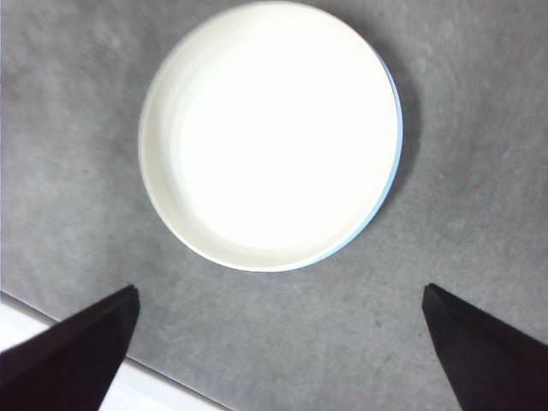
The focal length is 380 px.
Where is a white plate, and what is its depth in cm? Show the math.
Position in the image: (270, 132)
Opposite edges: (167, 225), (371, 50)
Size in the image = sqrt((371 - 167)^2 + (225 - 50)^2) = 269 px
Real size ≈ 20.5 cm
Distance from the camera = focal length * real size / size in the image = 380 * 20.5 / 269 = 29.0 cm
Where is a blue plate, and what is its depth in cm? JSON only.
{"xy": [390, 175], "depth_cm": 26.2}
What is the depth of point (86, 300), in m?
0.380
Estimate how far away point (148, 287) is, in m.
0.356
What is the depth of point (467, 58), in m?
0.273
